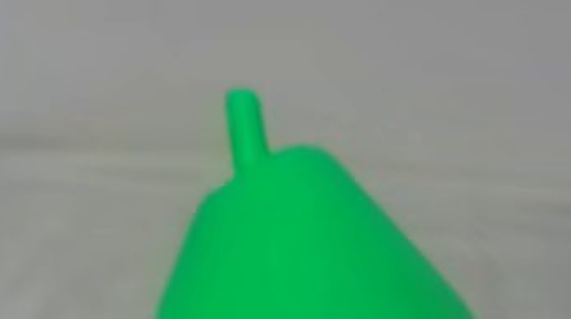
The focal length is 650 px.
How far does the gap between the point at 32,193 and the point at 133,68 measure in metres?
0.13

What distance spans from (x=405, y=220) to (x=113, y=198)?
228 millimetres

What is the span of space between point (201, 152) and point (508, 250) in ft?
0.85

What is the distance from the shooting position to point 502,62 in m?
0.45

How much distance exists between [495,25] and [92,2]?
0.949ft

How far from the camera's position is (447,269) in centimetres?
46.6

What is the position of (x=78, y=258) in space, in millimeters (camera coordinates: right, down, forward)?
(-153, 70, 455)

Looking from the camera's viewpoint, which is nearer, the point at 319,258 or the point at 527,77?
the point at 319,258

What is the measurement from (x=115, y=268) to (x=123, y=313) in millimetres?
37

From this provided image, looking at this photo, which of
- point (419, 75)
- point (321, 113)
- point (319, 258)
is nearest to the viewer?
point (319, 258)

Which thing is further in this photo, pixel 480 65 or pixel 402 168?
pixel 402 168

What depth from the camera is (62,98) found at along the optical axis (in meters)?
0.51

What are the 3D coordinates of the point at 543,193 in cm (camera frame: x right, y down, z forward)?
(21.8, 2.7, 51.6)

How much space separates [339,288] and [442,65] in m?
0.38

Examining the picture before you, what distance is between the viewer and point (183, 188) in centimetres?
50.1

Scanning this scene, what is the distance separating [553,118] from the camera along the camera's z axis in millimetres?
473

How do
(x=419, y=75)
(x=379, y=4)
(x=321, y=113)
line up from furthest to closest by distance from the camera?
(x=321, y=113)
(x=419, y=75)
(x=379, y=4)

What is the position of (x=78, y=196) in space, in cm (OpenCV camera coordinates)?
(-16.3, 2.7, 49.1)

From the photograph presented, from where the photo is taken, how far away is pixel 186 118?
1.680 feet

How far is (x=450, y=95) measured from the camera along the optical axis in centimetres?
47.3

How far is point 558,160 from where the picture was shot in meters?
0.50

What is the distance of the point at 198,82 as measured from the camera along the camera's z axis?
48.8 centimetres

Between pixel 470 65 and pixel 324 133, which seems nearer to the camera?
pixel 470 65
